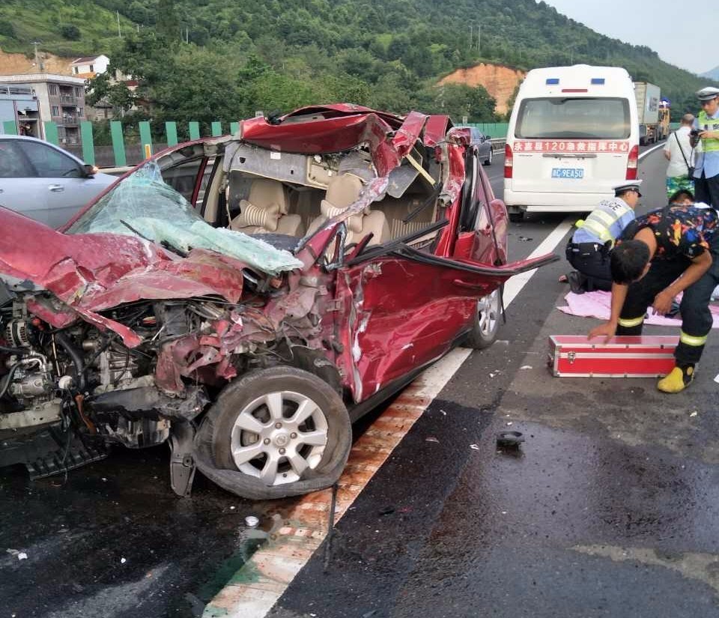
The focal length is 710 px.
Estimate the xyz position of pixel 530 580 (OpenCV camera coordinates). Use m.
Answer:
(0.67, 1.07, 2.81)

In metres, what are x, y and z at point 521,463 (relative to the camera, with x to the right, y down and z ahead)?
(0.86, 0.82, 3.79)

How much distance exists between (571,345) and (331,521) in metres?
2.46

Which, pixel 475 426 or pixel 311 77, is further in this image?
pixel 311 77

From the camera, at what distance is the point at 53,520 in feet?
10.7

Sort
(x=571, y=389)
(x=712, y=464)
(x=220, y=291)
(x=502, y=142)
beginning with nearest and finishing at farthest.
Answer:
(x=220, y=291) → (x=712, y=464) → (x=571, y=389) → (x=502, y=142)

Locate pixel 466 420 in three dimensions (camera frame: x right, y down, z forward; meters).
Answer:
(0.65, 0.68, 4.34)

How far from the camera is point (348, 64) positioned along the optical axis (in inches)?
2960

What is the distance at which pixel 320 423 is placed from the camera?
3.42 m

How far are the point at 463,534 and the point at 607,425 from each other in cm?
154

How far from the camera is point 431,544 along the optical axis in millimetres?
3068

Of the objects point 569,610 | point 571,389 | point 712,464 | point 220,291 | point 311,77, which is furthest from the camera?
point 311,77

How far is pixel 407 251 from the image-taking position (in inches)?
151

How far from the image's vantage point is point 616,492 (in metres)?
3.48

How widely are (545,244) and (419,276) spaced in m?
6.23

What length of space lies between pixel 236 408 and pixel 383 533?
855 millimetres

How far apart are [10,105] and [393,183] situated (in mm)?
34945

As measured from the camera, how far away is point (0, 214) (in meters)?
3.25

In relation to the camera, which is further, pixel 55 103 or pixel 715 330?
pixel 55 103

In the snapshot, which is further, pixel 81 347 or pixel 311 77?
pixel 311 77

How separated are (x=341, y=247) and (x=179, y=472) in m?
1.33

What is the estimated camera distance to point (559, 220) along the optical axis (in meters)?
12.1

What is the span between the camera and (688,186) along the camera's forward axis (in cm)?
987
